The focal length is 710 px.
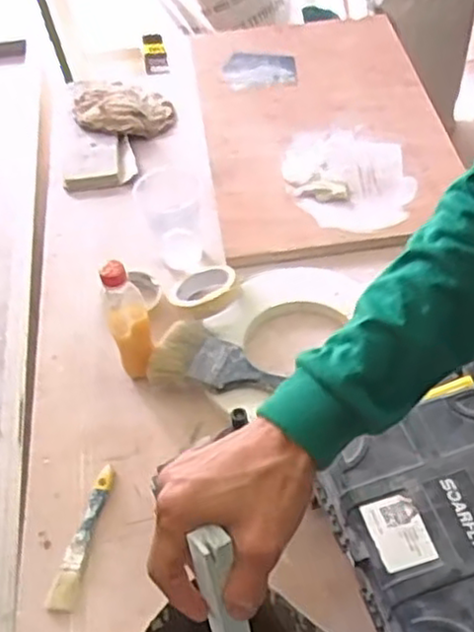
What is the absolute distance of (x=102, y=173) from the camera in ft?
4.070

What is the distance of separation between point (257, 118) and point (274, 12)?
0.928 meters

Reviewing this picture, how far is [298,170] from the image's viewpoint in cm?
112.8

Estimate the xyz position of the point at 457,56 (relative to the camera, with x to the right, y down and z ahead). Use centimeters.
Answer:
(62.2, -72.0, 203.3)

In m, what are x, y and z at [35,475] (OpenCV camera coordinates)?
(-0.241, 0.194, 0.853)

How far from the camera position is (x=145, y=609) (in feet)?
2.408

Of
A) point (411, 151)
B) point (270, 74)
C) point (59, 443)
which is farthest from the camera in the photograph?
point (270, 74)

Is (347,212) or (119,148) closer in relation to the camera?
(347,212)

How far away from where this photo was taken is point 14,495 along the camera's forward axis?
0.985m

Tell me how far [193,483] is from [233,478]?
0.023 m

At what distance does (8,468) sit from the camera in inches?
40.40

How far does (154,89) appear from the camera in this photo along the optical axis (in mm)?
1387

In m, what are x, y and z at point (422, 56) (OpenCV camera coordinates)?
(0.481, -0.663, 1.880)

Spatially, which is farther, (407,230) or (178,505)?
(407,230)

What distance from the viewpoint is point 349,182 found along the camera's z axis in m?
1.128

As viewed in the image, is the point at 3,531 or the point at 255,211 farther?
the point at 255,211

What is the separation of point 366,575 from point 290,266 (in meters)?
0.515

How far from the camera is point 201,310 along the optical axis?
0.957 meters

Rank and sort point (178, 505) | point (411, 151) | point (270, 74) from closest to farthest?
point (178, 505) < point (411, 151) < point (270, 74)

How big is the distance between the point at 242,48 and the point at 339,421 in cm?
118.9

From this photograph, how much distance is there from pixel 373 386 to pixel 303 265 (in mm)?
657

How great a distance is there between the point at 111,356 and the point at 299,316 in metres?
0.261

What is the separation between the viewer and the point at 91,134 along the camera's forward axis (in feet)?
4.129
